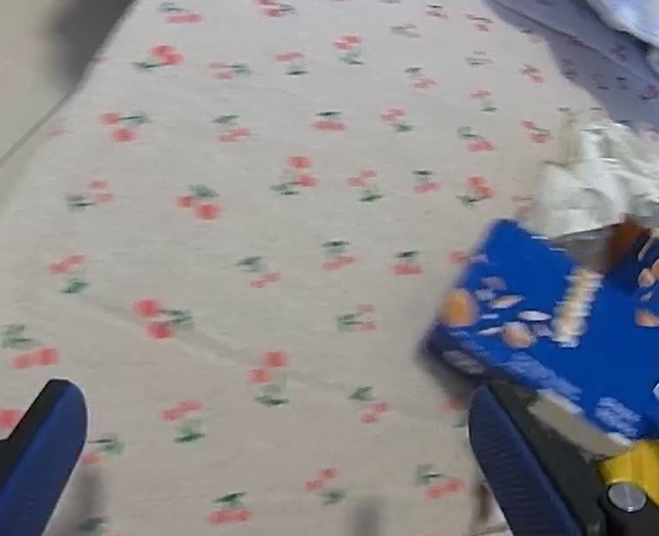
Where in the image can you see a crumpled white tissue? (605, 185)
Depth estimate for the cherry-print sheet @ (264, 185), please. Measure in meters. approx. 0.204 m
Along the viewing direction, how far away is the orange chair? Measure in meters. not in frame
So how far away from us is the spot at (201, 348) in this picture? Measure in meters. approx. 0.176 m
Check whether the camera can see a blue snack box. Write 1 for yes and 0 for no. 1
